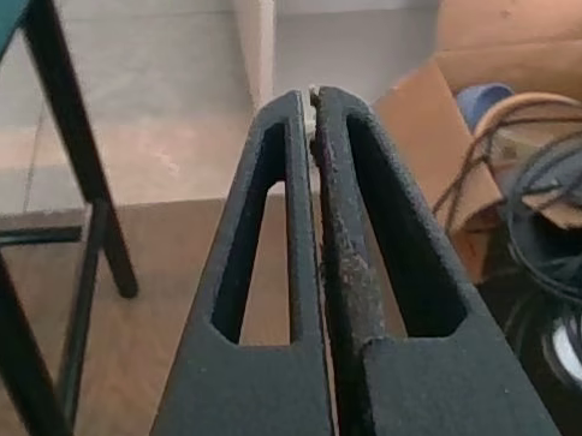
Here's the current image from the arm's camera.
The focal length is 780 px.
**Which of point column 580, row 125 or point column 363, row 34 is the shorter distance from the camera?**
point column 580, row 125

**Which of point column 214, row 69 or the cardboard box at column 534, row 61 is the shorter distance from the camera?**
the cardboard box at column 534, row 61

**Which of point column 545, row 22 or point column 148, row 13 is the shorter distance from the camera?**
point column 545, row 22

